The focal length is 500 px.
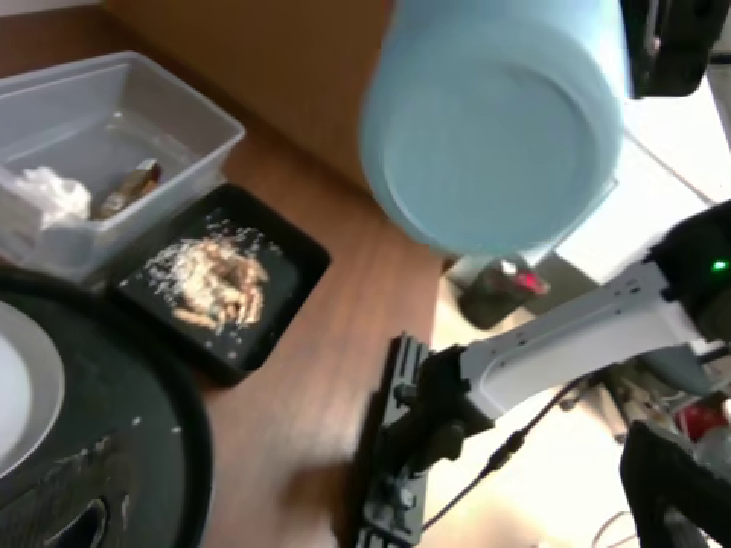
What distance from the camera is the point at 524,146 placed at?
102 millimetres

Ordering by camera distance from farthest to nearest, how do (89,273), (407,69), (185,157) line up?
(185,157) → (89,273) → (407,69)

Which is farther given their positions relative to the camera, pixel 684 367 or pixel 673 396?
pixel 673 396

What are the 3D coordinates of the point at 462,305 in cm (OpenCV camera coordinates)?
(52.6, 16.9, 266.8)

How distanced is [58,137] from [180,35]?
394 millimetres

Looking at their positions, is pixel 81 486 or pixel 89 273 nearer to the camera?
pixel 81 486

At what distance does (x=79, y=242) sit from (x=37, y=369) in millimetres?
118

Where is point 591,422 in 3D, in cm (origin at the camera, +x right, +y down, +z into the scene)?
(117.9, 77.3, 252.4)

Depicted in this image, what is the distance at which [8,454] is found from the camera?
1.264 ft

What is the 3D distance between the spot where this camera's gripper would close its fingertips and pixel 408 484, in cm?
48.4

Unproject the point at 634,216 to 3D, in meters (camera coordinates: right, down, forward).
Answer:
(1.308, -0.278, 2.351)

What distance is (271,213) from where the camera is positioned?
71.1 centimetres

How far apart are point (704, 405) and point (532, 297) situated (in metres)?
1.418

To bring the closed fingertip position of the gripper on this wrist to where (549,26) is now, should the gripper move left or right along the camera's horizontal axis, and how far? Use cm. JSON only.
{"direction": "right", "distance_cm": 3.3}

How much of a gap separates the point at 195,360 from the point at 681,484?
0.507 metres

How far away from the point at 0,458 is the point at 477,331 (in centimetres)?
245.4

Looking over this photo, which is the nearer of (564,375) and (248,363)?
(564,375)

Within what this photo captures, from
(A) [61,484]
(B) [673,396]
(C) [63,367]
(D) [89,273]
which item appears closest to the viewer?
(A) [61,484]

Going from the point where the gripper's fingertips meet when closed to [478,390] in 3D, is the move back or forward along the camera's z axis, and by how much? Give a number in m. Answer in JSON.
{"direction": "forward", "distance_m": 0.370}

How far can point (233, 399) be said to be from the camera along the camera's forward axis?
1.735 feet

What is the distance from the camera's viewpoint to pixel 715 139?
6.754 ft

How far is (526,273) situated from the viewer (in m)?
2.459

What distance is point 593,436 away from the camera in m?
2.442

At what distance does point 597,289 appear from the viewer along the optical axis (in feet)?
1.407

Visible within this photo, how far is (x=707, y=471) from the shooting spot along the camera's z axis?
71 millimetres

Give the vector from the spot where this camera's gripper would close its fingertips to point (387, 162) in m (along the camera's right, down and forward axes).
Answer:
(0.003, -0.058, 0.010)

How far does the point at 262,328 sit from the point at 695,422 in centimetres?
328.6
